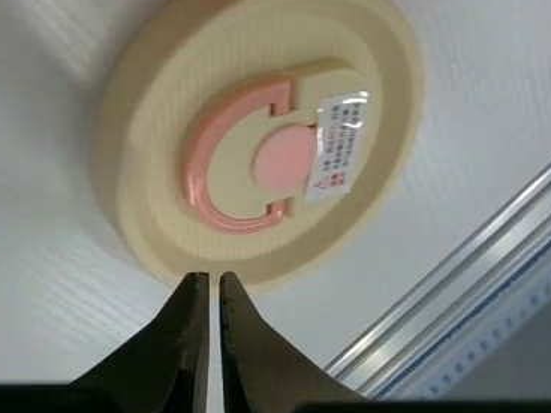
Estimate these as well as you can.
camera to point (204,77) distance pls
It's roughly 16.4 cm from the lens.
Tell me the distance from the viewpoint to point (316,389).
Maybe 7.9 cm.
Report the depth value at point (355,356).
Roughly 33.0 cm from the viewpoint.
